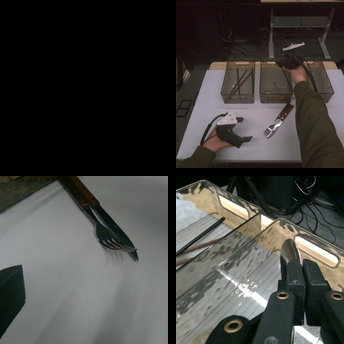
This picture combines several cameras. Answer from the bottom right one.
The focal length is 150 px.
### Can you estimate how far the spot at pixel <211, 300> is from the spot at pixel <188, 215>, in cm?
20.4cm.

### Quick one: the spot at pixel <211, 300> nearer the lens than the spot at pixel <279, 202>? Return a boolean.
True

### Would you say the spot at pixel <238, 209> sits under 10cm away from the camera? Return a boolean.
False

### closer to camera: the spot at pixel <199, 336> or the spot at pixel <188, 215>?
The spot at pixel <199, 336>.

### Give me the range from the camera to the spot at pixel <208, 211>. Answer in cm.
37.4cm.

### how far away is the spot at pixel <199, 336> from the spot at pixel <211, 230>
Answer in cm.
20.8cm.

### What distance is the spot at pixel <211, 230> from the camera at, in cm?
34.3cm.

